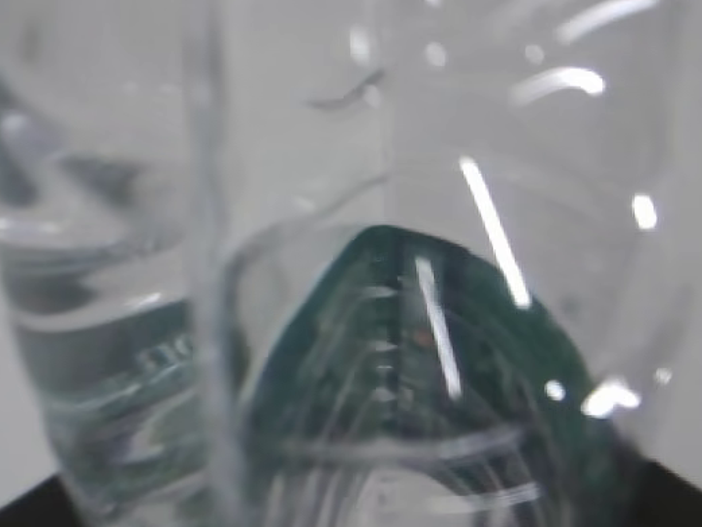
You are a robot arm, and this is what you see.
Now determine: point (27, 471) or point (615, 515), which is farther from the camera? Point (27, 471) is more distant.
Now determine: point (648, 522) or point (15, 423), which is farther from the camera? Point (15, 423) is more distant.
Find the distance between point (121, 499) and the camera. Point (121, 499) sits about 76 mm away.
